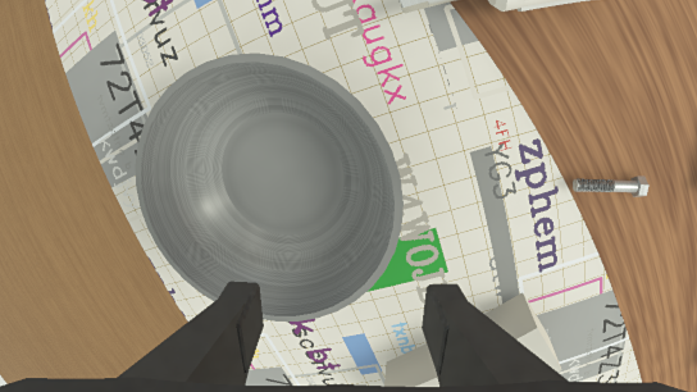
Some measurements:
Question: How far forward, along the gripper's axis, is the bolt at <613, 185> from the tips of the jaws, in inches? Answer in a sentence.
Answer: Along where the gripper points, the separation between its tips and the bolt at <613, 185> is 2.1 in.

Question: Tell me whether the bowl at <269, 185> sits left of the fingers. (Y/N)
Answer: Y

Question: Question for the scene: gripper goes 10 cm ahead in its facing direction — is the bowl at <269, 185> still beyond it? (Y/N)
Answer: N

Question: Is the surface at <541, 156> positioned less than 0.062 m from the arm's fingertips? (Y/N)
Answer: N

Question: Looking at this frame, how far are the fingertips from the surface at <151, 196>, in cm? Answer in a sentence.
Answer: The distance from the fingertips to the surface at <151, 196> is 10.4 cm.

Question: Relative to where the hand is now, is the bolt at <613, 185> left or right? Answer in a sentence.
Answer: With the gripper as reference, the bolt at <613, 185> sits to the right.

